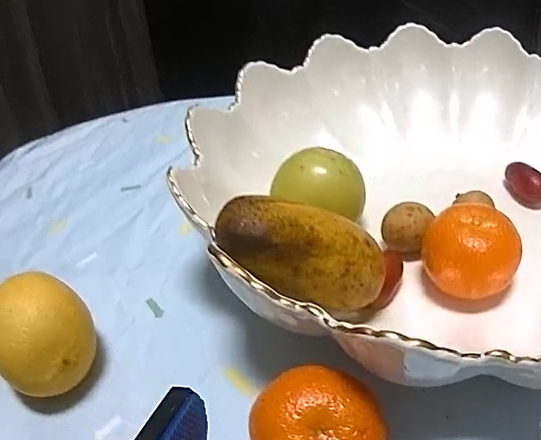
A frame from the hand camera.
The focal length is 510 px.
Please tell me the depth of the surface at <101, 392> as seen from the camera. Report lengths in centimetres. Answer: About 21.3 cm.
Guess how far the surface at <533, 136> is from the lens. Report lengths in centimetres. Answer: Approximately 30.1 cm.
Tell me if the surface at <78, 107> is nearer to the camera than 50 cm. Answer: No.
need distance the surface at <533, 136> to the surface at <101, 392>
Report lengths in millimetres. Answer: Best guess: 300 mm.
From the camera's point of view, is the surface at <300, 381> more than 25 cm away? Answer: No.
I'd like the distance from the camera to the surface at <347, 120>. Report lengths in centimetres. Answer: Maybe 32.6 cm.
